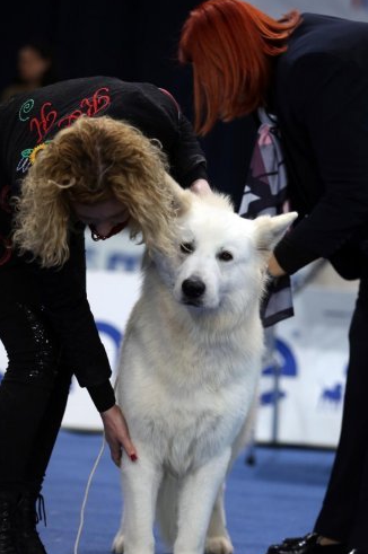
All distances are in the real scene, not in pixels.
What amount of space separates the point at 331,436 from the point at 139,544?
6.15 metres

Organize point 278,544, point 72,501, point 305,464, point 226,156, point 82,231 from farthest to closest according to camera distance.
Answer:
1. point 226,156
2. point 305,464
3. point 72,501
4. point 278,544
5. point 82,231

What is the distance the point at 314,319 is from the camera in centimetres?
1179

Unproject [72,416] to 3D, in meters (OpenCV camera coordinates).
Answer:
(-0.62, 0.78, 11.70)

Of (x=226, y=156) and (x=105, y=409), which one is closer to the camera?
(x=105, y=409)

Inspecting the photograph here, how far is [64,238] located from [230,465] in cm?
193

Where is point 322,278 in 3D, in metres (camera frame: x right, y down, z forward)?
(0.81, 0.01, 12.30)

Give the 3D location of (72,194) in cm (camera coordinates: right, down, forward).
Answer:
(-25, -19, 477)

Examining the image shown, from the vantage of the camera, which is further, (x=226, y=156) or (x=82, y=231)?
(x=226, y=156)

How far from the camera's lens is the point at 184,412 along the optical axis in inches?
228

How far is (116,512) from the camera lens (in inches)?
313

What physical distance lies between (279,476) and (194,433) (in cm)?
443

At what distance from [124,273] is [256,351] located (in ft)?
19.3

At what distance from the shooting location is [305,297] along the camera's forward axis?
38.9ft

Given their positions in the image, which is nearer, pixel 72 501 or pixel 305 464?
pixel 72 501

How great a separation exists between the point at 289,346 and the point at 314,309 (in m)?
0.27

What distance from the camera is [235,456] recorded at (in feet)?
21.7

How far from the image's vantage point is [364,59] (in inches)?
234

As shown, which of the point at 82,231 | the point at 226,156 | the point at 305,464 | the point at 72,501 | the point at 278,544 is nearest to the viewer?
the point at 82,231

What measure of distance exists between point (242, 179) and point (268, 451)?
4735mm

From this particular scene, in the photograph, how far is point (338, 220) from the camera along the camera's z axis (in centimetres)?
594

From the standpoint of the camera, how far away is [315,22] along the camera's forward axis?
626 centimetres

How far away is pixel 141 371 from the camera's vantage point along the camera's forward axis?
588 cm
